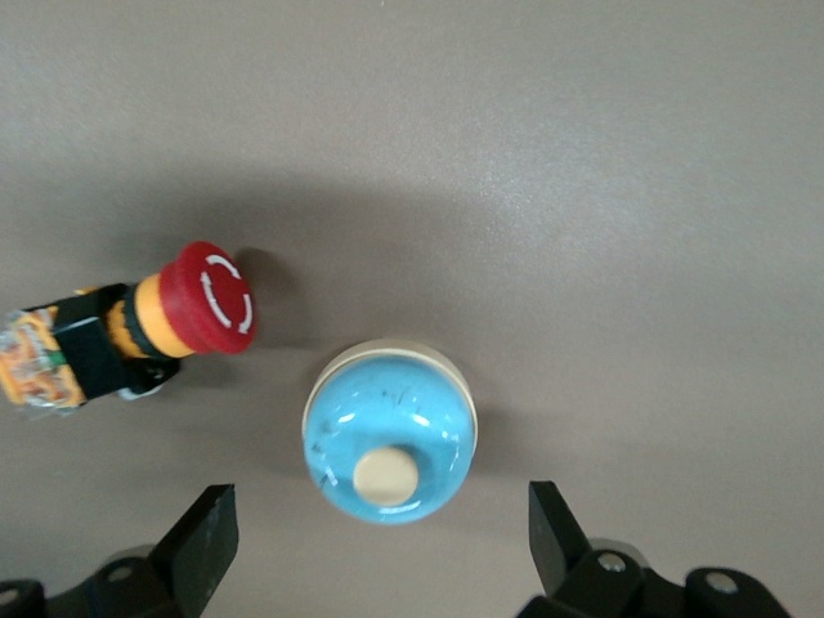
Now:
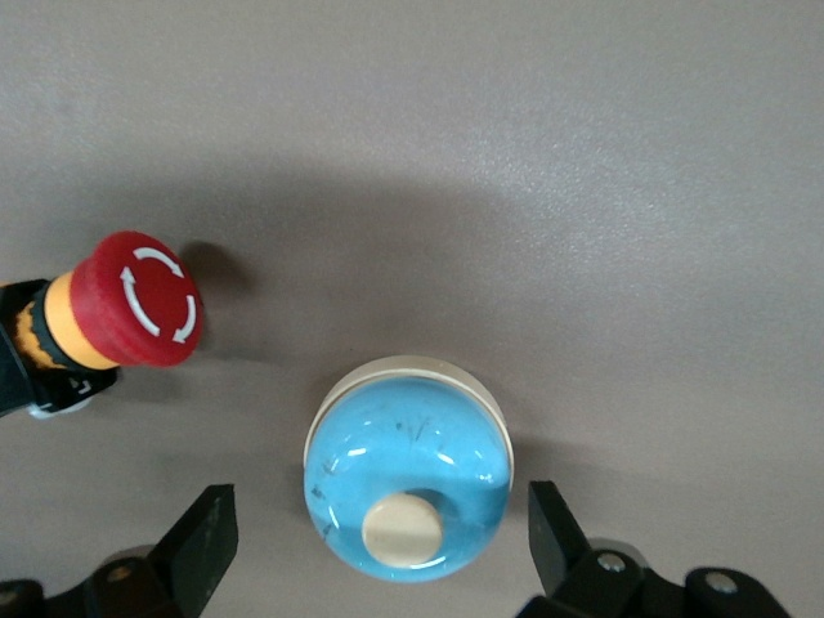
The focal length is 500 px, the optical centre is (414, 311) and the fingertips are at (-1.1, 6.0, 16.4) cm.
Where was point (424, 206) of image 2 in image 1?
[440, 216]
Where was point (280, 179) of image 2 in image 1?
[319, 195]
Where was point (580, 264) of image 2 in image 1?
[570, 261]
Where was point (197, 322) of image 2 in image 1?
[253, 316]
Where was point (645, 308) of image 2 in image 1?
[623, 296]
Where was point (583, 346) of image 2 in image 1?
[574, 329]
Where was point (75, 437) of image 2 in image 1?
[141, 419]
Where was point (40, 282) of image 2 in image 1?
[120, 286]
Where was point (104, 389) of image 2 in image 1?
[174, 376]
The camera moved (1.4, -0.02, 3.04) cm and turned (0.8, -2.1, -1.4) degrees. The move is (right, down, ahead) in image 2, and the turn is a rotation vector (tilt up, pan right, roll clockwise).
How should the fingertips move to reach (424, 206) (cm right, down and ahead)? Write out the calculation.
In image 1: (440, 216)
Lens distortion: small
With the camera's turn undone = (440, 216) rotated by (-0.8, 2.1, 1.4) degrees = (461, 224)
Disparity in x = 461 - 424 = 37 px
Pixels from centre = 461 - 414 = 47 px
Depth = (focal length × move right - pixels from centre × move ahead) / disparity = (500 × 1.4 - 47 × 3.04) / 37 = (700 - 142.88) / 37 = 557.12 / 37 = 15.1 cm
Right of the camera = (x - centre x) × depth / focal length = (424 - 414) × 15.1 / 500 = 0.3 cm
Down from the camera = (y - centre y) × depth / focal length = (206 - 311) × 15.1 / 500 = -3.2 cm
Offset = (right, down, depth) - fingertips = (0.3, -3.2, 15.1) - (-1.1, 6.0, 16.4) = (1.4, -9.2, -1.3) cm
Would closing now pinch that exact spot? no
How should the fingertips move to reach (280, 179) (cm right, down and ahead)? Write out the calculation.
In image 1: (319, 195)
Lens distortion: small
With the camera's turn undone = (319, 195) rotated by (-0.8, 2.1, 1.4) degrees = (341, 201)
Disparity in x = 341 - 280 = 61 px
Pixels from centre = 341 - 414 = -73 px
Depth = (focal length × move right - pixels from centre × move ahead) / disparity = (500 × 1.4 - (-73) × 3.04) / 61 = (700 - (-221.92)) / 61 = 921.92 / 61 = 15.1 cm
Right of the camera = (x - centre x) × depth / focal length = (280 - 414) × 15.1 / 500 = -4.0 cm
Down from the camera = (y - centre y) × depth / focal length = (179 - 311) × 15.1 / 500 = -4.0 cm
Offset = (right, down, depth) - fingertips = (-4.0, -4.0, 15.1) - (-1.1, 6.0, 16.4) = (-2.9, -10.0, -1.3) cm
Would closing now pinch that exact spot? no
